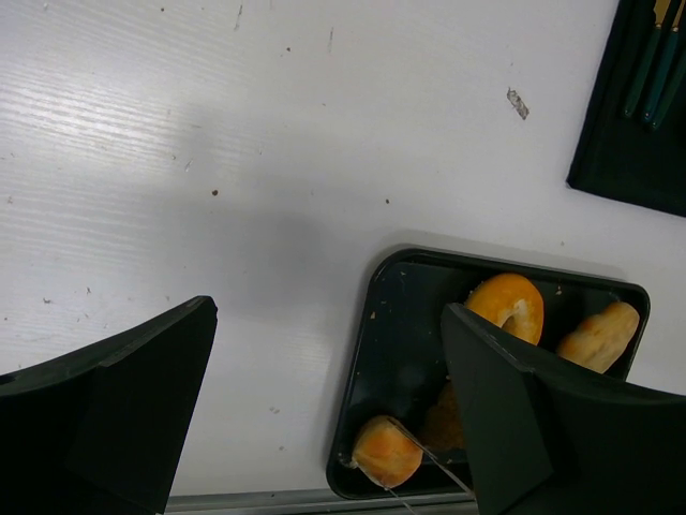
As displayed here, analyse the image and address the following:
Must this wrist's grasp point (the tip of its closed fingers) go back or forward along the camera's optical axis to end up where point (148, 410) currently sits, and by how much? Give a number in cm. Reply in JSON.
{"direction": "back", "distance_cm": 4.8}

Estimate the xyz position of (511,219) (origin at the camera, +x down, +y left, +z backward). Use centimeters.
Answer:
(-3.9, -15.6, -38.9)

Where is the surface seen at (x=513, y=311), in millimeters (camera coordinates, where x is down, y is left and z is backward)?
(44, -152, -372)

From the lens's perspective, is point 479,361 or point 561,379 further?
point 479,361

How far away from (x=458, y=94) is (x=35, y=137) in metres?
0.30

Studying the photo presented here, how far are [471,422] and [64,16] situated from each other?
11.87 inches

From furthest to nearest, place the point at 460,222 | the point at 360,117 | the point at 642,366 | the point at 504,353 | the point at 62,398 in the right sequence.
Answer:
1. the point at 642,366
2. the point at 460,222
3. the point at 360,117
4. the point at 504,353
5. the point at 62,398

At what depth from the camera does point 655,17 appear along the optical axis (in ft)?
1.24

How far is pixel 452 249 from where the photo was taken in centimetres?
37.6

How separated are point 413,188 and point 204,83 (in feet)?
0.57

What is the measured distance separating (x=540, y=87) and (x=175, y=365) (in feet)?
1.24

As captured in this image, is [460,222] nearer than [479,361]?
No

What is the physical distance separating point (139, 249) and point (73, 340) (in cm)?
7.9

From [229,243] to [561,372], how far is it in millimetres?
261

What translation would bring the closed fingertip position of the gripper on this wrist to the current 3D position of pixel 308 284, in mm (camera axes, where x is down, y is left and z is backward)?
(2, 22, -189)

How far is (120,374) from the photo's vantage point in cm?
8.8

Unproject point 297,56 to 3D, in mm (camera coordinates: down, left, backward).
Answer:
(-143, 32, -292)

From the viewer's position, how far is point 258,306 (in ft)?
1.08

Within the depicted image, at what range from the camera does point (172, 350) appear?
0.375ft

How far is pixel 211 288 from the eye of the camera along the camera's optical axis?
12.32 inches

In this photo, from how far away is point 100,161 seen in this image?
0.27 m

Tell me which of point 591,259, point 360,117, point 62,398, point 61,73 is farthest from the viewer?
point 591,259

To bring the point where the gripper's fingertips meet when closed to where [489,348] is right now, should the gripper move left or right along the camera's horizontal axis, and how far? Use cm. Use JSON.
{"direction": "right", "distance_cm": 4.2}

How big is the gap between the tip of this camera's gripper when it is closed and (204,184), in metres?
0.18

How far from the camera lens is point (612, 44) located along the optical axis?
374 mm

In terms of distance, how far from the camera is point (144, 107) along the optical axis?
0.882 ft

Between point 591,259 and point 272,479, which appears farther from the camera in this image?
point 591,259
